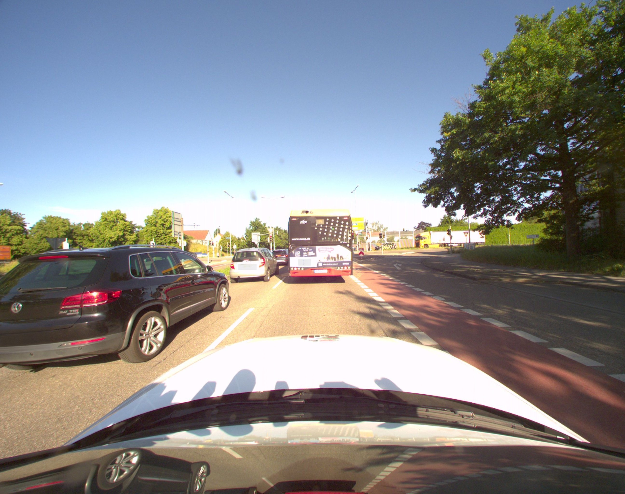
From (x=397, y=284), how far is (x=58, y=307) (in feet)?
29.4

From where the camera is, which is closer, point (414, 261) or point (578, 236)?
point (578, 236)

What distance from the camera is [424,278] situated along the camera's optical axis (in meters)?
10.6

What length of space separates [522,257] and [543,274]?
165 inches

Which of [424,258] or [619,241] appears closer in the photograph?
[619,241]

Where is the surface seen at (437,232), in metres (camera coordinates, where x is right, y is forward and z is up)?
(28.16, 54.46, 2.90)

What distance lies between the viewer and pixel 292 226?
9.22 metres

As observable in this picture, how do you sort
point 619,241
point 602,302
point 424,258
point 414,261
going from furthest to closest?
point 424,258 → point 414,261 → point 619,241 → point 602,302

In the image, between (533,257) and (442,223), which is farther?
(442,223)

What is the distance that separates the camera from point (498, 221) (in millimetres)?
16150

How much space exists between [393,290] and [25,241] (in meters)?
86.9

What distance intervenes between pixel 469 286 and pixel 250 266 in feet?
28.9

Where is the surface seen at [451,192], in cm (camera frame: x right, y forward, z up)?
(832, 1450, 325)

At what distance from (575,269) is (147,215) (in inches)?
2699

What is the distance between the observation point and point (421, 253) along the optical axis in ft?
104

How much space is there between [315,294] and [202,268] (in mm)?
4754

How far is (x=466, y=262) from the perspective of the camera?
16.3 meters

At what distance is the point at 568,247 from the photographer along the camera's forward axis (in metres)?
11.4

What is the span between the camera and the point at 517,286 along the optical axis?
815 centimetres

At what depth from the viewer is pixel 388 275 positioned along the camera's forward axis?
1198 centimetres

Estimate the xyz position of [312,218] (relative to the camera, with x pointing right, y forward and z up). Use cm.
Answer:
(-18, 918, 105)

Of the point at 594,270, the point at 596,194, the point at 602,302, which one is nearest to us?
the point at 602,302

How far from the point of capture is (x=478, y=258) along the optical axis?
1670cm
